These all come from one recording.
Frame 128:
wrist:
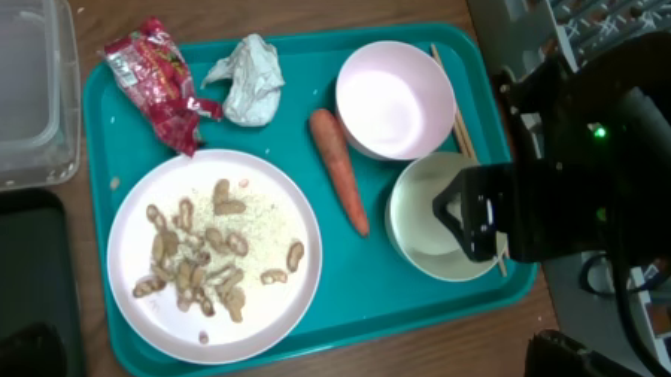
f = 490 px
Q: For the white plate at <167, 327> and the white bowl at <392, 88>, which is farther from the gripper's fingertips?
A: white bowl
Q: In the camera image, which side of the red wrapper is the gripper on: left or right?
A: right
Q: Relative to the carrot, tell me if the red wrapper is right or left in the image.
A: left
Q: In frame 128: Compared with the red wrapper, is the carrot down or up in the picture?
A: down
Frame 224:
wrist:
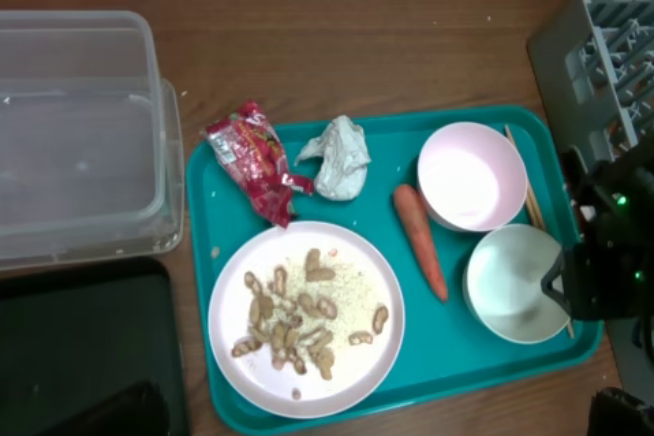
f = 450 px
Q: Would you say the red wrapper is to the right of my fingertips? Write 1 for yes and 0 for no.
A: 0
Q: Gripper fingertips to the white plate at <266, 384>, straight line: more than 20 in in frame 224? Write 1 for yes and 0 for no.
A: 0
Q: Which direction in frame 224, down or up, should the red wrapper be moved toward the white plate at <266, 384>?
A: down
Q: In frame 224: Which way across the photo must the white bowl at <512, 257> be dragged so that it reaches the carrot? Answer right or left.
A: left
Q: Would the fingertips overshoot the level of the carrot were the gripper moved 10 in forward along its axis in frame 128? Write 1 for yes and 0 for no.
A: 0
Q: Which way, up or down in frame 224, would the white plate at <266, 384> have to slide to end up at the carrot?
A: up
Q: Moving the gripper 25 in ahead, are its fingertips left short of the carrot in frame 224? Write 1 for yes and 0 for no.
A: 0
